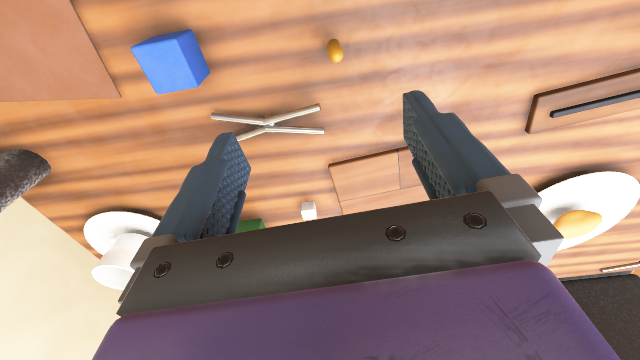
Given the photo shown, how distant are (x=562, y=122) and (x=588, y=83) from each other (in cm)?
5.4

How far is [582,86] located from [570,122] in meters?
0.054

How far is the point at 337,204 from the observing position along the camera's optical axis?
483mm

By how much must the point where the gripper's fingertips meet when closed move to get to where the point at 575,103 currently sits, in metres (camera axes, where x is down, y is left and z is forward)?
(-0.077, -0.347, 0.201)

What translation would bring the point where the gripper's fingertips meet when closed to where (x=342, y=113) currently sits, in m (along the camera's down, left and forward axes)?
(-0.067, -0.032, 0.214)

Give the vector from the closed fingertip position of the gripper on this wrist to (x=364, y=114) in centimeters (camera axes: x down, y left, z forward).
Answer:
(-6.6, -6.3, 21.6)

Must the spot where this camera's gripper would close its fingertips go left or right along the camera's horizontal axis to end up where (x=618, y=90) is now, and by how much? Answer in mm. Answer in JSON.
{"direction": "right", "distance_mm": 394}

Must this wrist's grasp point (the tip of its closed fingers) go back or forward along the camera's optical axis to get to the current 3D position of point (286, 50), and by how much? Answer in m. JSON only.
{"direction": "forward", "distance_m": 0.160}

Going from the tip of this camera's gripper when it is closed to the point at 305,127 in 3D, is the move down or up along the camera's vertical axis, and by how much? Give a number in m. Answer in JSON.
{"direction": "up", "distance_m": 0.045}

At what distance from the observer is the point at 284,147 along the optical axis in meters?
0.399

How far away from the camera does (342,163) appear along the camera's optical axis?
1.346 ft

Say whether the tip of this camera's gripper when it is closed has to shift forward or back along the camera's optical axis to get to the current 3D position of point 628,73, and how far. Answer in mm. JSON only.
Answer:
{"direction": "forward", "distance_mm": 180}

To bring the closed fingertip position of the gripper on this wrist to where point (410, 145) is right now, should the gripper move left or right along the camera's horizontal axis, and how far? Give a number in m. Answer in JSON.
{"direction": "right", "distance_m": 0.048}

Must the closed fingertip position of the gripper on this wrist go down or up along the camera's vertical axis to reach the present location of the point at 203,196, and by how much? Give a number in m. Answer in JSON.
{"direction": "down", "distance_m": 0.033}

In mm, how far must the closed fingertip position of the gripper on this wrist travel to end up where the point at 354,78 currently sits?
216

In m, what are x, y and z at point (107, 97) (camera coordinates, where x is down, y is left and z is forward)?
(-0.107, 0.276, 0.338)

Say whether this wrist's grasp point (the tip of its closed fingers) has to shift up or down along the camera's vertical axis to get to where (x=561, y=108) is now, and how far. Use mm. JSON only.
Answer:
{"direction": "up", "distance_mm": 71}

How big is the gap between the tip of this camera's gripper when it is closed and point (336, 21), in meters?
0.209

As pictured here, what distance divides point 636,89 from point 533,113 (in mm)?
123

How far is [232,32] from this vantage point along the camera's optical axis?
0.297 meters
